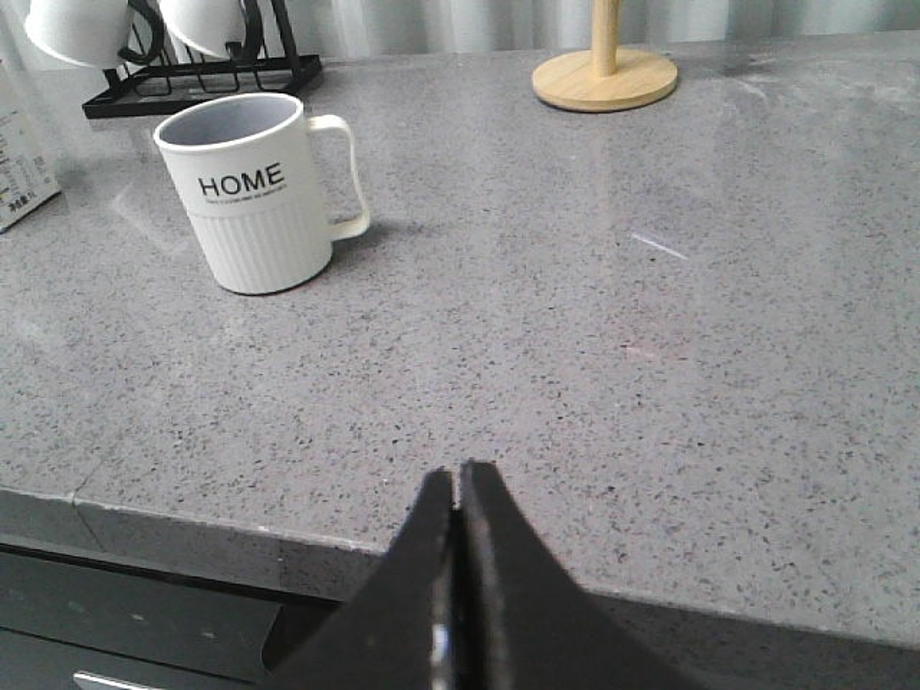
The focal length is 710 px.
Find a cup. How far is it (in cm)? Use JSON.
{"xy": [237, 157], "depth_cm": 37.3}
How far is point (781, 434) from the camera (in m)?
0.293
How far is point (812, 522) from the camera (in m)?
0.259
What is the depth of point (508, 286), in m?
0.406
